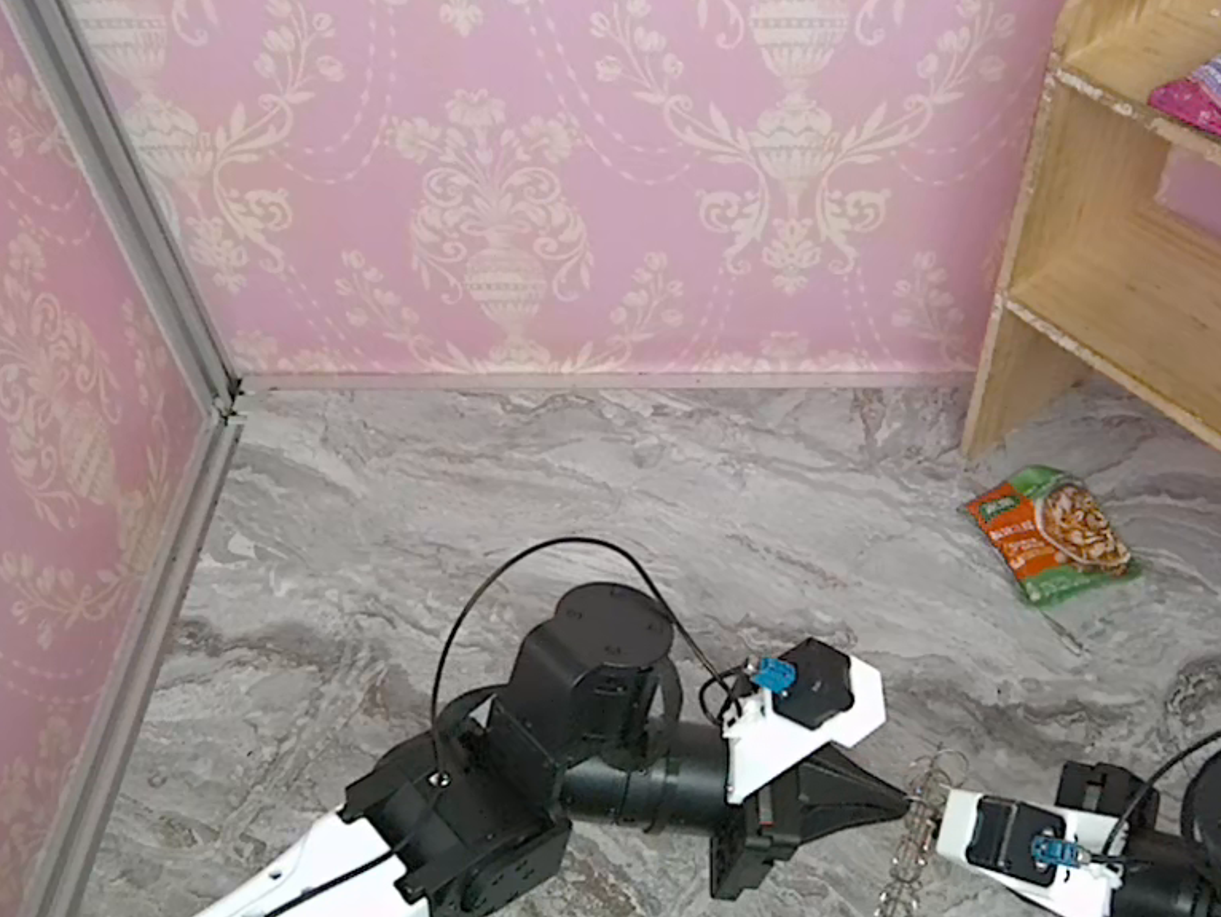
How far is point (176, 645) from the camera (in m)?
1.041
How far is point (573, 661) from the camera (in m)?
0.522
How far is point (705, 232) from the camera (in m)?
1.128
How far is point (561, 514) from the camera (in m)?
1.129
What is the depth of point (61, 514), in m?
0.993
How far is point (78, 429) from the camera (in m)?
1.024
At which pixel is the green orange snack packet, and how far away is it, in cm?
(1056, 539), 109.1 cm
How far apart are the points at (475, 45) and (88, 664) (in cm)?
63.2
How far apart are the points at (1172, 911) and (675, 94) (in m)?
0.767
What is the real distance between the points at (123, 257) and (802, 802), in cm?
87.7
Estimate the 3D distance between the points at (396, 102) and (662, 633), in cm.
68.1
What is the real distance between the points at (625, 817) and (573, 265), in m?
0.705
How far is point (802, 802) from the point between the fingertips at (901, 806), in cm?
7.7
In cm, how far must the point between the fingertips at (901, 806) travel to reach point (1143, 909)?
14.2
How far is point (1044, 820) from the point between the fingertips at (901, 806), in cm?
14.5
